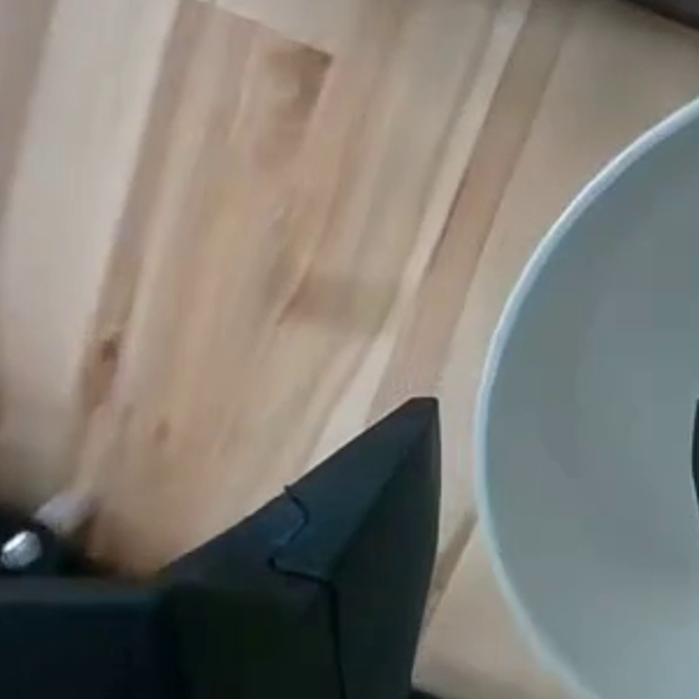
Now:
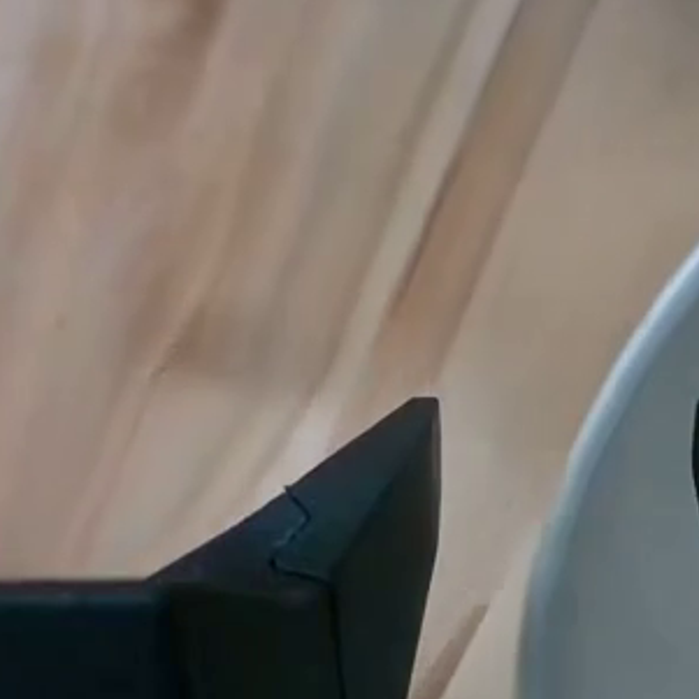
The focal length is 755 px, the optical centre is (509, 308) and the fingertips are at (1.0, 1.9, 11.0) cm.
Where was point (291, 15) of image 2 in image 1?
[360, 90]
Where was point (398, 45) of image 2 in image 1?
[426, 105]
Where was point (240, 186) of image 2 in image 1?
[331, 195]
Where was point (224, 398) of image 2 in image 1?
[323, 330]
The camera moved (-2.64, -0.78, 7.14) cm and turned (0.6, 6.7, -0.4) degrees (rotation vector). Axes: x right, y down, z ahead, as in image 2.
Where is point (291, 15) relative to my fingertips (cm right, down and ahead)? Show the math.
Same point in image 1: (360, 90)
Lens distortion: small
Without the rotation = (360, 90) rotated by (-0.6, -6.7, 0.4) degrees = (268, 91)
Disparity in y = 91 - 15 = 76 px
Pixels from centre = 91 - 308 = -217 px
Depth = (focal length · move down - pixels from centre · move ahead) / disparity = (755 · (-0.78) - (-217) · 7.14) / 76 = (-588.9 - (-1549.38)) / 76 = 960.48 / 76 = 12.6 cm
Right of the camera = (x - centre x) · depth / focal length = (291 - 509) · 12.6 / 755 = -3.6 cm
Down from the camera = (y - centre y) · depth / focal length = (15 - 308) · 12.6 / 755 = -4.9 cm
From the fingertips = (right, down, depth) - fingertips = (-3.6, -4.9, 12.6) - (1.0, 1.9, 11.0) = (-4.6, -6.8, 1.6) cm
Would the fingertips close on that exact spot? no
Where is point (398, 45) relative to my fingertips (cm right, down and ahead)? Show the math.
Same point in image 1: (426, 105)
Lens distortion: small
Without the rotation = (426, 105) rotated by (-0.6, -6.7, 0.4) degrees = (337, 109)
Disparity in y = 109 - 45 = 64 px
Pixels from centre = 109 - 308 = -199 px
Depth = (focal length · move down - pixels from centre · move ahead) / disparity = (755 · (-0.78) - (-199) · 7.14) / 64 = (-588.9 - (-1420.86)) / 64 = 831.96 / 64 = 13.0 cm
Right of the camera = (x - centre x) · depth / focal length = (398 - 509) · 13.0 / 755 = -1.9 cm
Down from the camera = (y - centre y) · depth / focal length = (45 - 308) · 13.0 / 755 = -4.5 cm
From the fingertips = (right, down, depth) - fingertips = (-1.9, -4.5, 13.0) - (1.0, 1.9, 11.0) = (-2.9, -6.4, 2.0) cm
Would the fingertips close on that exact spot? no
